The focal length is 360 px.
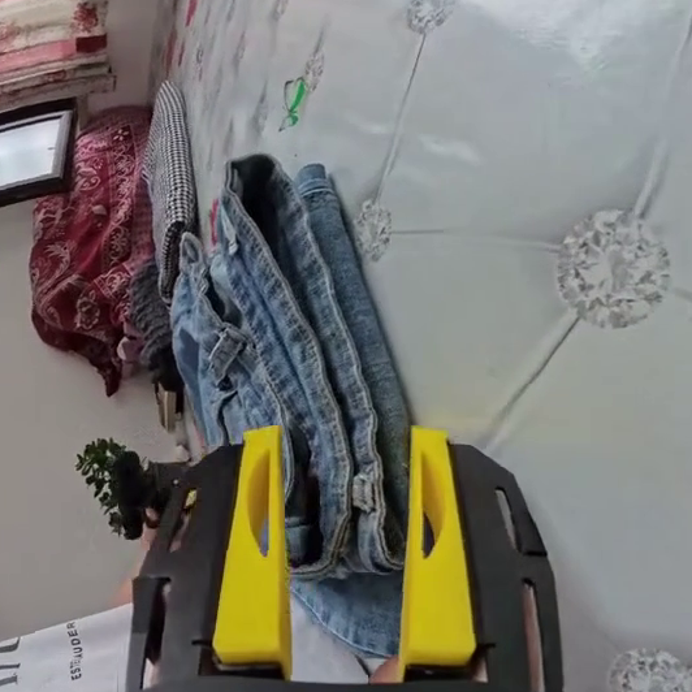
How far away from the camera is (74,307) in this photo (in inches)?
53.05

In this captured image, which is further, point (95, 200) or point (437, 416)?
point (95, 200)

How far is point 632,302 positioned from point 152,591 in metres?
0.133

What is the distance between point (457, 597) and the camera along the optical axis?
0.193 ft

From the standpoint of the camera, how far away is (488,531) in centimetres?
7.5

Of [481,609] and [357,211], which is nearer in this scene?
[481,609]

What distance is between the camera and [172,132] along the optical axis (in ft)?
2.381

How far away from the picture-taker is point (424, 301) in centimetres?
15.1

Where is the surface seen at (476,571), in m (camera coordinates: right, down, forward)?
(0.029, 0.046, 0.064)

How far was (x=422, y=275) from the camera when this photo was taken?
151 millimetres

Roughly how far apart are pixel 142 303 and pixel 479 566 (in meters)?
1.032

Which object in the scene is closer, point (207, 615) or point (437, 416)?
point (207, 615)

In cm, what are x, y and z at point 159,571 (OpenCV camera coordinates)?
(-4.1, 4.7, 6.2)

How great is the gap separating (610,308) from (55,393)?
200.7 centimetres

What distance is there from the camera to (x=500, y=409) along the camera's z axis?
11.8 cm

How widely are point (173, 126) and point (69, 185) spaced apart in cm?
112.7

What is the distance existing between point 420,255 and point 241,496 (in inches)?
4.57

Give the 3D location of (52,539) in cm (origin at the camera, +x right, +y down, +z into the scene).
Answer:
(-140.7, 82.1, 121.4)

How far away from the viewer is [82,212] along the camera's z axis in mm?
1368

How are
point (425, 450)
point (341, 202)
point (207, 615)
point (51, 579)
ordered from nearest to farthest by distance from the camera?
point (207, 615), point (425, 450), point (341, 202), point (51, 579)

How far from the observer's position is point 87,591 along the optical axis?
47.12 inches

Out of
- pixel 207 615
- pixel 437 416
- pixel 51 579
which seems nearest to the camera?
pixel 207 615

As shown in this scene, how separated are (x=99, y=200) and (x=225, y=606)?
6.079 feet
